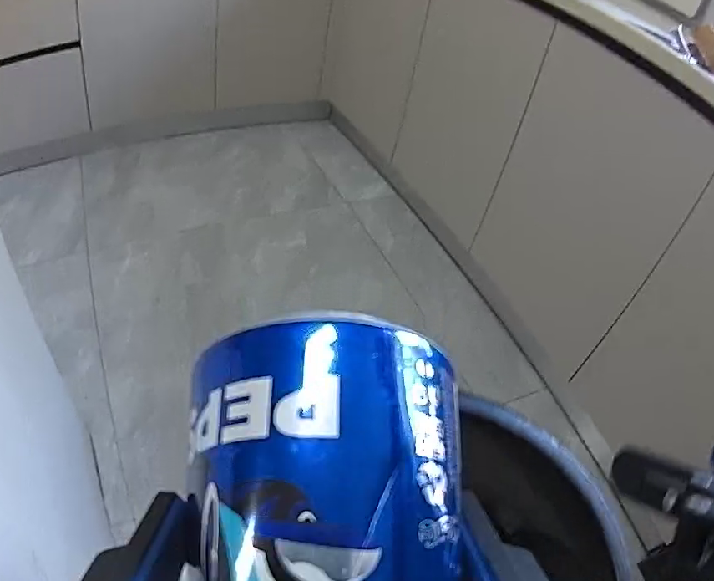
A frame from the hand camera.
Q: Does the gap between the lens and the surface at x=186, y=267 exceed 220 cm? True or false?
A: False.
Q: What's the depth to the surface at x=320, y=473?
A: Around 8.2 cm.
Q: Distance, the surface at x=668, y=75 to the surface at x=161, y=428?
A: Around 114.9 cm.
Q: How much distance separates the camera from the surface at x=83, y=3?
A: Around 118.8 cm.
Q: How far from the camera would you say the surface at x=102, y=12 is?
A: Around 123.9 cm.
Q: Is the surface at x=195, y=40 farther from the camera than the surface at x=161, y=428, or is it the other way around?
A: The surface at x=195, y=40.
Q: What's the distance from my viewpoint to the surface at x=668, y=75?
A: Around 70.5 cm.
Q: Kindly provide the distance between the surface at x=83, y=3 and the surface at x=102, y=12.
A: Around 6.8 cm.
